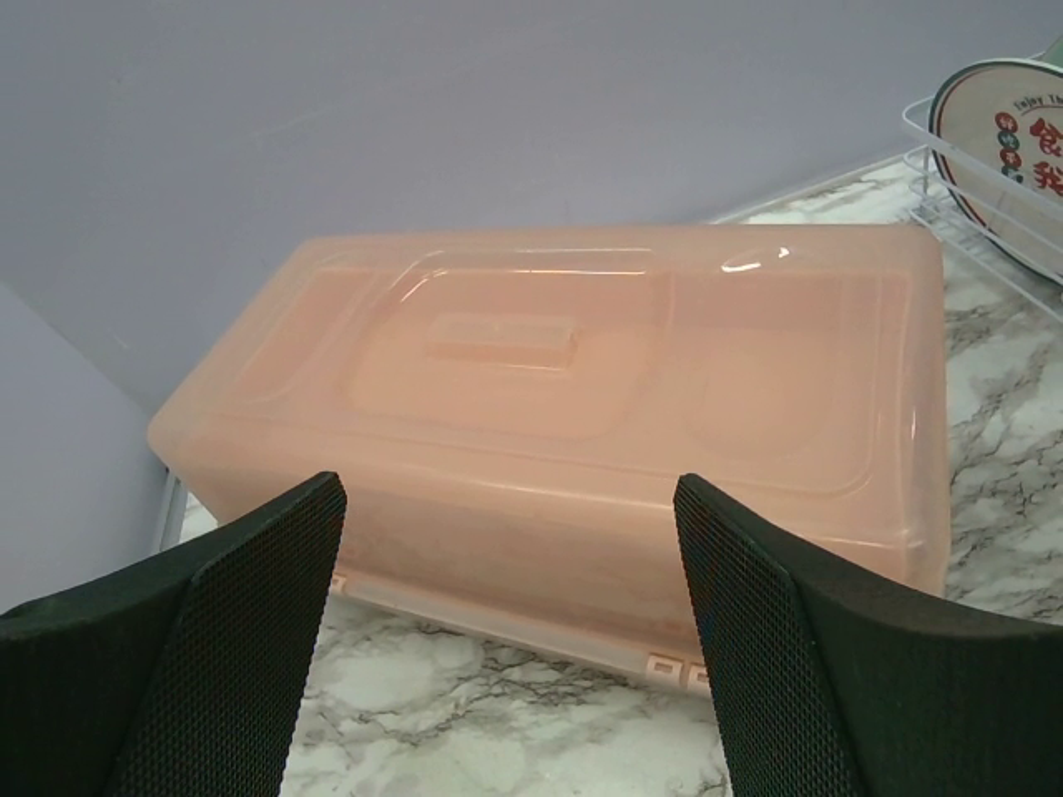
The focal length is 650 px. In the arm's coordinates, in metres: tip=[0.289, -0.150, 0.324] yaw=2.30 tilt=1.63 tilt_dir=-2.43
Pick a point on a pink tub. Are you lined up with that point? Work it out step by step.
Pink tub: at (563, 399)
Where the gripper would land if it went straight down: (597, 662)
Error right in the image ≈ -0.007 m
Error up in the image ≈ 0.121 m
Image right, in the arm's axes = (cos(yaw), sin(yaw)) = (cos(2.30), sin(2.30)) = (-0.666, 0.746)
Image up, in the arm's axes = (-sin(yaw), cos(yaw)) = (-0.746, -0.666)
Move = error right × image right + error up × image up = -0.007 × (-0.666, 0.746) + 0.121 × (-0.746, -0.666) = (-0.086, -0.086) m
Goal = tip + move = (0.289, -0.150) + (-0.086, -0.086) = (0.203, -0.236) m
Distance to move = √((-0.086)² + (-0.086)²) = 0.122 m
Lined up (within 0.02 m)? 0.122 ≥ 0.02, so no
